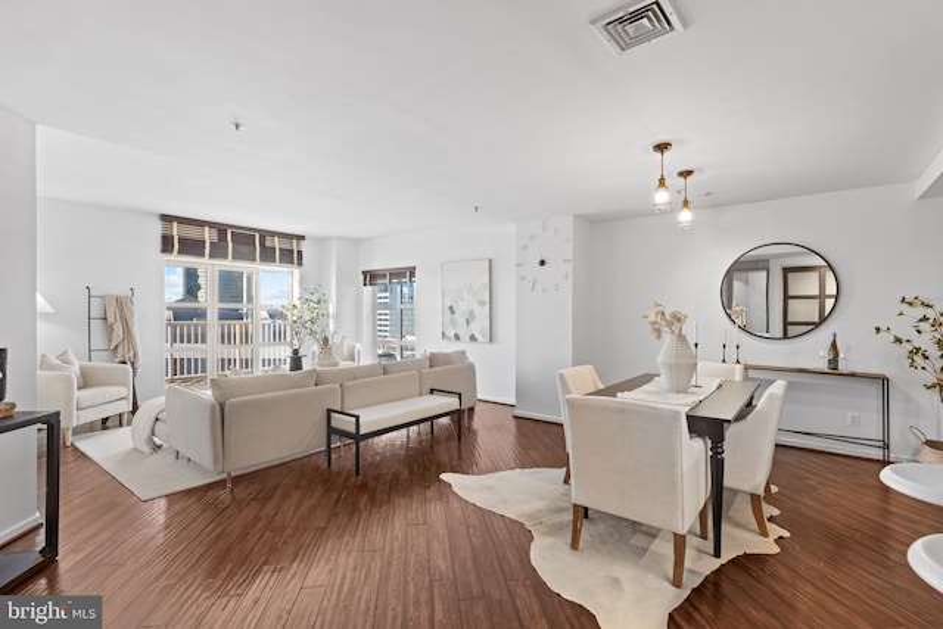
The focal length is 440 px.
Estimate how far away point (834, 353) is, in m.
4.141
